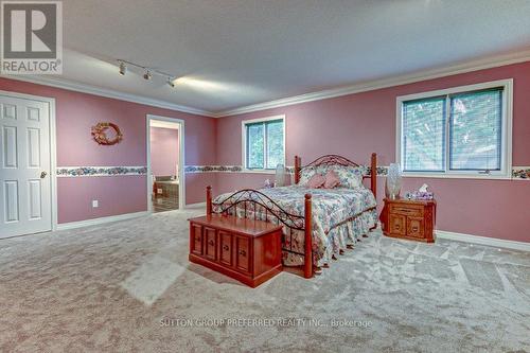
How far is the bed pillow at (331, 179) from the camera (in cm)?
452.0
